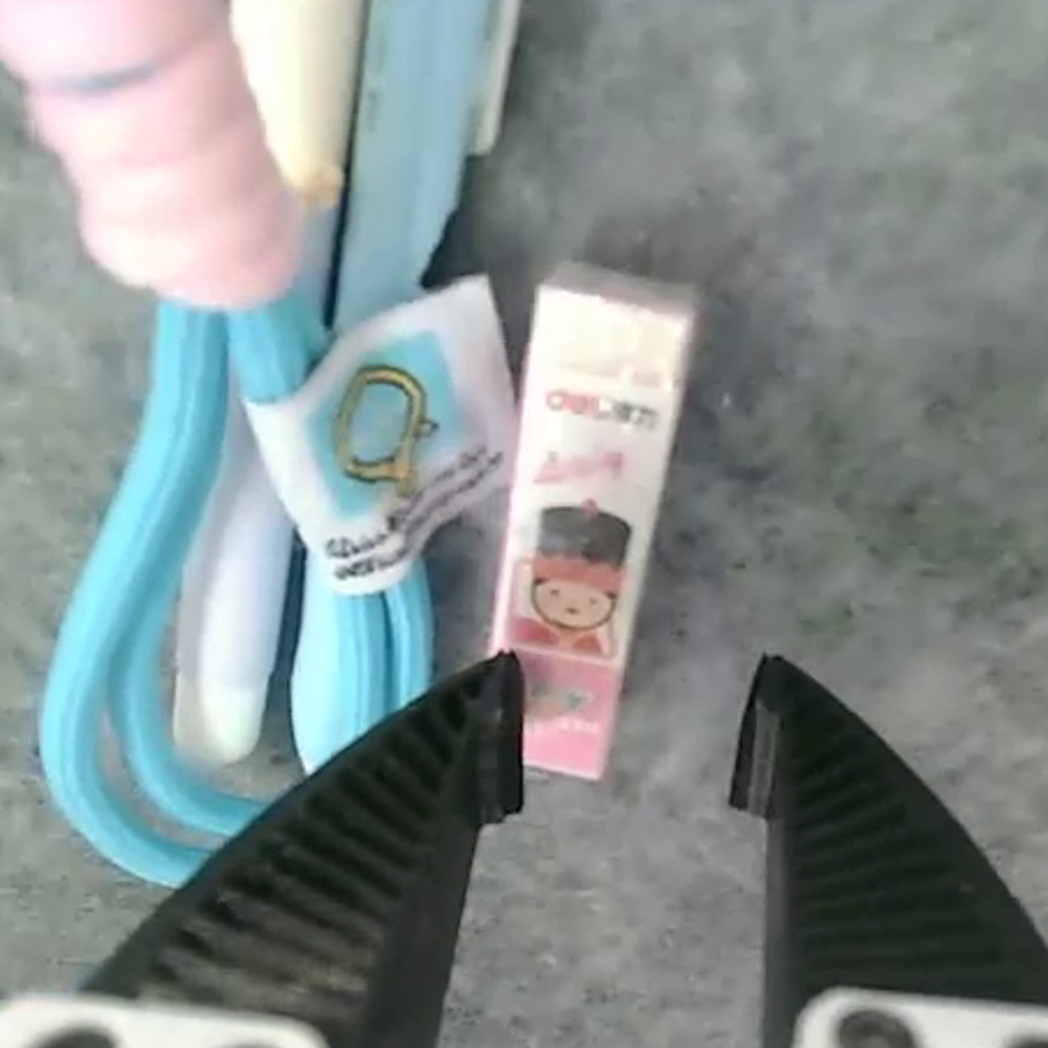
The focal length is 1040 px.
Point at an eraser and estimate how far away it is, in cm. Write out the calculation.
Position in the image: (614, 336)
Endpoints: (508, 508), (652, 535)
Size in the image = sqrt((652 - 508)^2 + (535 - 508)^2) = 147 px
True size: about 1.7 cm
Distance = focal length * true size / size in the image = 1040 * 1.7 / 147 = 12.0 cm
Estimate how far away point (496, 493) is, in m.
0.133
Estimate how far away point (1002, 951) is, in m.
0.085
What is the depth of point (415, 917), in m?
0.092
